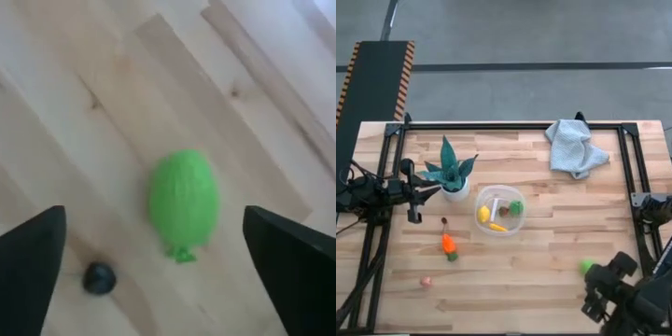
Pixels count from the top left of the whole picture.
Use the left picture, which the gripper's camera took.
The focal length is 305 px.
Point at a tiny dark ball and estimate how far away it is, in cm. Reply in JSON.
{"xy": [100, 276], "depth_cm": 21.9}
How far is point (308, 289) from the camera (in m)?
0.075
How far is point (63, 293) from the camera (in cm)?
23.8
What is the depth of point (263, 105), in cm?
26.9
